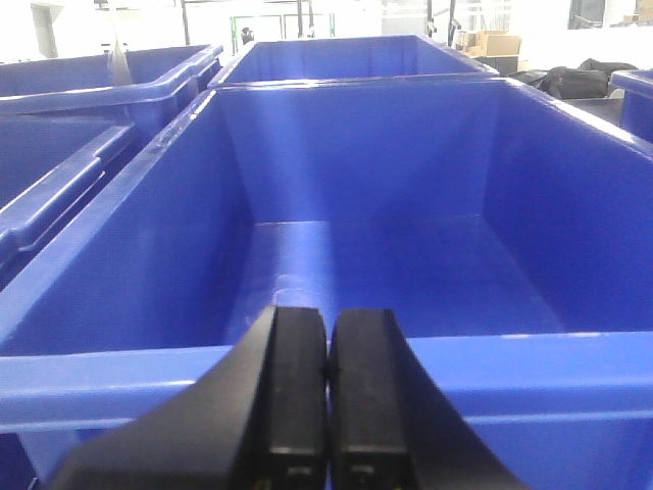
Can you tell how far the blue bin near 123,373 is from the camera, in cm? 14
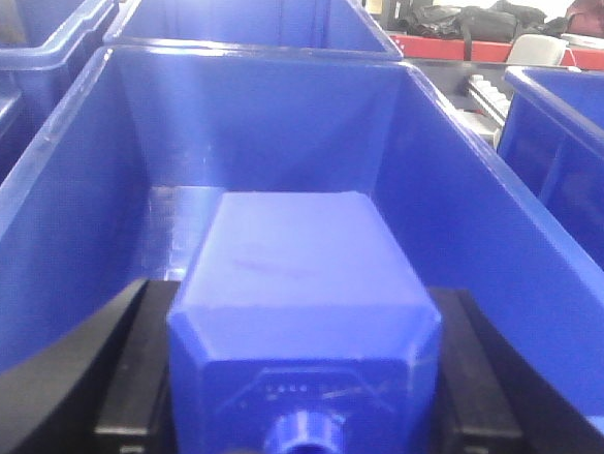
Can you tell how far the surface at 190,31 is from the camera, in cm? 88
